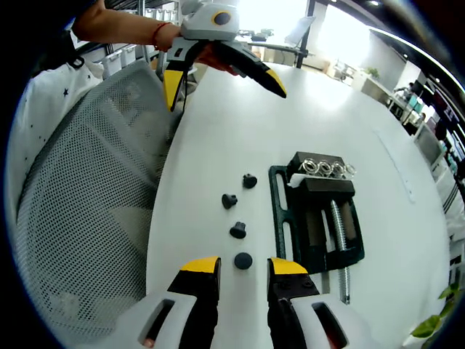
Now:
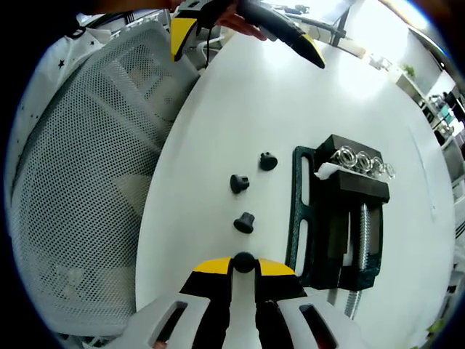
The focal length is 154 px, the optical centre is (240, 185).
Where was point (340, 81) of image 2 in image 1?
[304, 100]
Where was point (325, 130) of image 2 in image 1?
[294, 146]
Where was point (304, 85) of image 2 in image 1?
[272, 111]
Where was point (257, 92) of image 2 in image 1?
[233, 124]
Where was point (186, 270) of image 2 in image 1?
hidden
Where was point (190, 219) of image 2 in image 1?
[193, 234]
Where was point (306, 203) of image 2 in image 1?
[285, 208]
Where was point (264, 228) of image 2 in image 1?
[254, 232]
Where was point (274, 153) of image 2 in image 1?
[253, 173]
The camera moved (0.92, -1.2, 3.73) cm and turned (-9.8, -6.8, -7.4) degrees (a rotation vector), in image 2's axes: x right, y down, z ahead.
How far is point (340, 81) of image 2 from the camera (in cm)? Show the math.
Same point in image 1: (304, 100)
Lens distortion: too large to triangulate
Depth by eye ≈ 24.1 cm
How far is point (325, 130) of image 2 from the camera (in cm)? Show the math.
Same point in image 1: (294, 146)
Lens distortion: too large to triangulate
Depth by eye ≈ 18.1 cm
